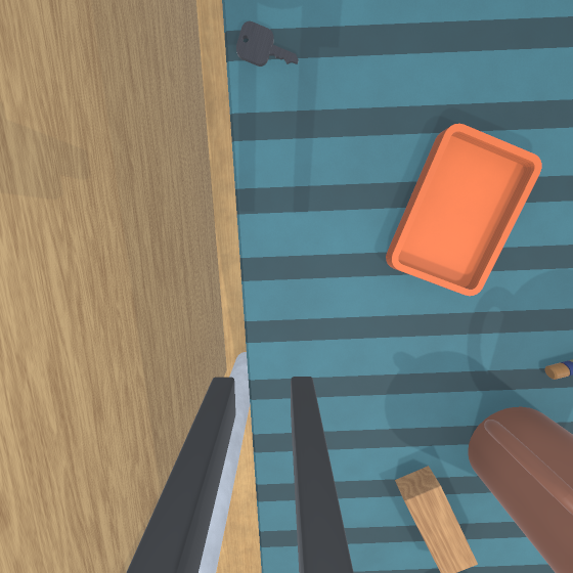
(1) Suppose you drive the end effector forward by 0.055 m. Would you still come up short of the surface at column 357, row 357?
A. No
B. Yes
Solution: B.
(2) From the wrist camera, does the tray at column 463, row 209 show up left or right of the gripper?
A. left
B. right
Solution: B.
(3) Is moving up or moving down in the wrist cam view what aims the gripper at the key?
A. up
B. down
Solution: A.
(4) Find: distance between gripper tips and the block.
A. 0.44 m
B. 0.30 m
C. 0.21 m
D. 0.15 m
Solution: C.
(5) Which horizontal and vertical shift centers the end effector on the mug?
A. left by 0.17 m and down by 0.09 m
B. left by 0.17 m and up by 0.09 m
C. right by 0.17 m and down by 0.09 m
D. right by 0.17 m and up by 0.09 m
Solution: C.
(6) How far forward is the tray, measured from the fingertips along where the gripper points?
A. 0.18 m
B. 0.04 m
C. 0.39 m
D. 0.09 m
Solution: D.
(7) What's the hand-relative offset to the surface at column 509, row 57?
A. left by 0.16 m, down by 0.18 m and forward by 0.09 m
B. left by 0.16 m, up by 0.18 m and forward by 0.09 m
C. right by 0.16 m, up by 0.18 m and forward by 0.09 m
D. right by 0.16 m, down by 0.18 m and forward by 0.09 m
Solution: C.
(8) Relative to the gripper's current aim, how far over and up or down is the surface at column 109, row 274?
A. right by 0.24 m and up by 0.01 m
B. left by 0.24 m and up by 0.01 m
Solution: B.
